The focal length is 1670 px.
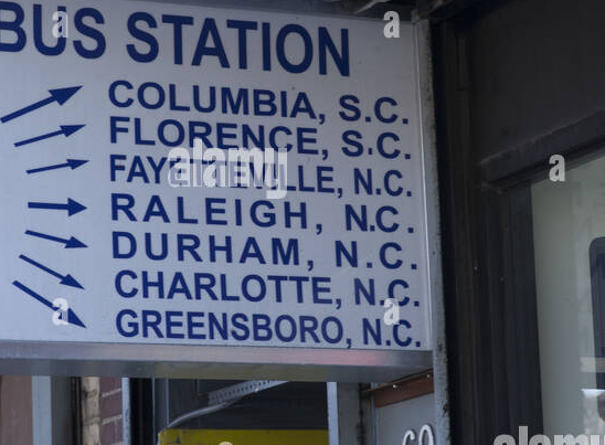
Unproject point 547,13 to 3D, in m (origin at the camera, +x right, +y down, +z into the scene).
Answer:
(0.54, -0.46, 3.72)

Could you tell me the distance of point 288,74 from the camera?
360cm

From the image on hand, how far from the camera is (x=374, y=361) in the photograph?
3.58 meters

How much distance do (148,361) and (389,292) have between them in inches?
23.7

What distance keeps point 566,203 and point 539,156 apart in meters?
0.13

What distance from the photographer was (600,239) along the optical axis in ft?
11.9

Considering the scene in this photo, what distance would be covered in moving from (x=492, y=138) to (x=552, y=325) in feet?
1.47

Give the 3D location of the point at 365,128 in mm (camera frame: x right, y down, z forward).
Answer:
(139, -206, 3672)

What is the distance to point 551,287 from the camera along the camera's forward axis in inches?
148

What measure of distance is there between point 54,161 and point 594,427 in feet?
4.19

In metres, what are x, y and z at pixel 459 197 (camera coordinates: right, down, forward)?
(0.36, -0.06, 3.85)

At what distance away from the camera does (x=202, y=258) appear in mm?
3393

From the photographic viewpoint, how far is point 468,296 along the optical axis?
3.80m

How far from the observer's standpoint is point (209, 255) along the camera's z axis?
3.40 metres

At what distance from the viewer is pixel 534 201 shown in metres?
3.82

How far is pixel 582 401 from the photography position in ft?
11.9

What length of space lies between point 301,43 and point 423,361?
29.4 inches

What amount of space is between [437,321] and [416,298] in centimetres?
10
